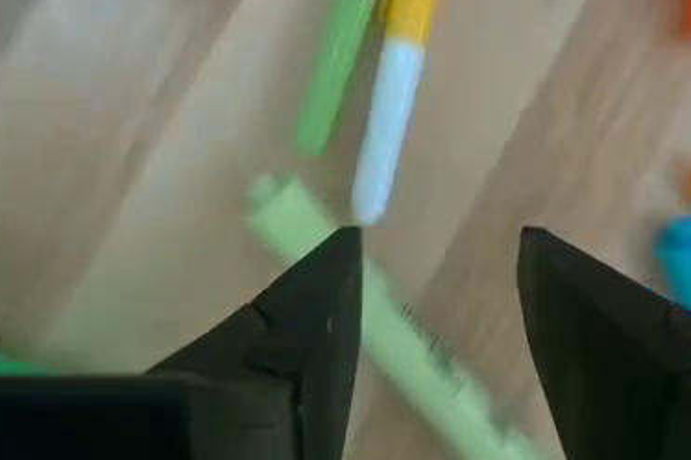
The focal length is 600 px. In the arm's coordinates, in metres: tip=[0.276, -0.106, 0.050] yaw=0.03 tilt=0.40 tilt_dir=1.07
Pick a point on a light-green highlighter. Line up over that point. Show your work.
Light-green highlighter: pixel (377, 324)
Spot straight below the gripper: (378, 218)
Offset right in the image ≈ -0.002 m
Offset up in the image ≈ -0.029 m
Image right, in the arm's axes = (cos(yaw), sin(yaw)) = (cos(0.03), sin(0.03)) = (1.000, 0.030)
Image up, in the arm's axes = (-sin(yaw), cos(yaw)) = (-0.030, 1.000)
Move = offset right · image right + offset up · image up = -0.002 · (1.000, 0.030) + (-0.029) · (-0.030, 1.000) = (-0.001, -0.029) m
Target = tip + move = (0.276, -0.106) + (-0.001, -0.029) = (0.275, -0.135) m
Distance to move = √((-0.001)² + (-0.029)²) = 0.029 m
Lined up before moving (within 0.02 m)? 0.029 ≥ 0.02, so no
